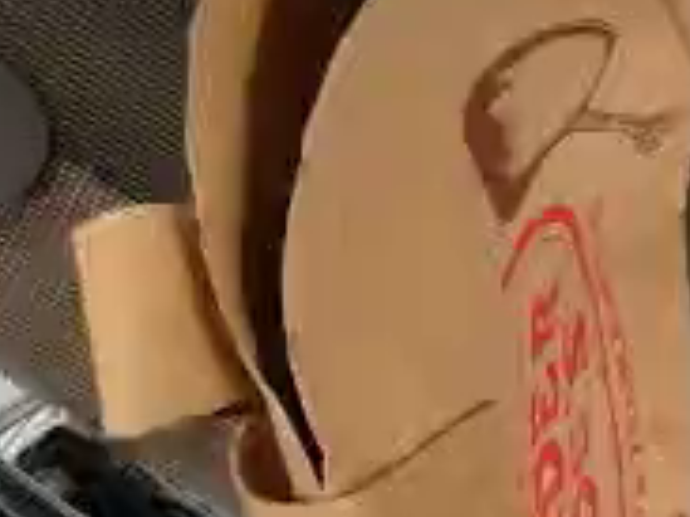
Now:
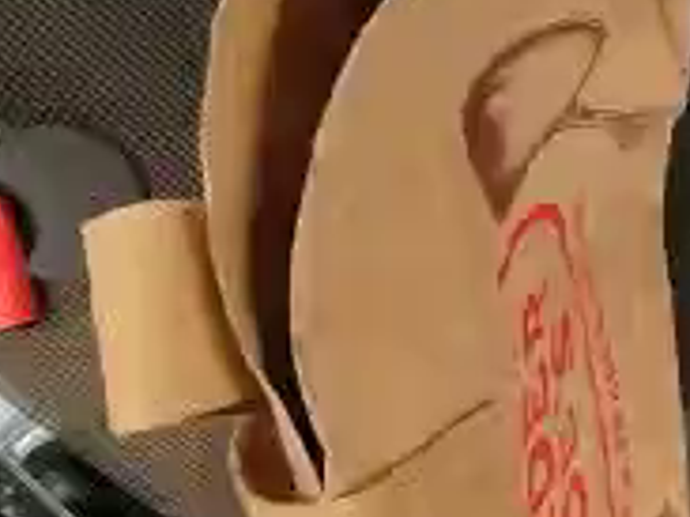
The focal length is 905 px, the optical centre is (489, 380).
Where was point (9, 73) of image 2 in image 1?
out of view
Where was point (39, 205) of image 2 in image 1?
out of view
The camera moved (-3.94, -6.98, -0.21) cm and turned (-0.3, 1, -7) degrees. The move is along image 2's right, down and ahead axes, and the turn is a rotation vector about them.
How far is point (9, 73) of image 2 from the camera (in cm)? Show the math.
Match in image 1: out of view, so can't triangulate
Estimated depth ≈ 43.3 cm
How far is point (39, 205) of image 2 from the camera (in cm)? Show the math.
Match in image 1: out of view, so can't triangulate
Estimated depth ≈ 43.4 cm
